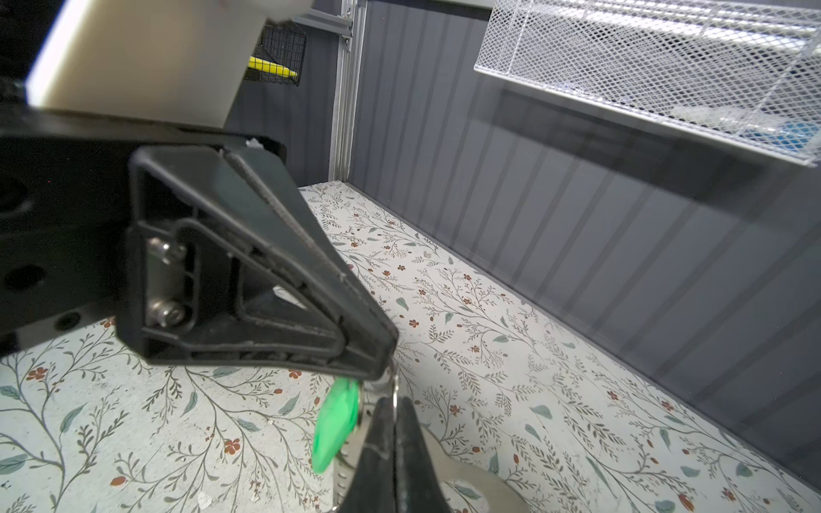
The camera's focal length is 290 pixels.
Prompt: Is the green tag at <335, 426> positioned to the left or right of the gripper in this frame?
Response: left

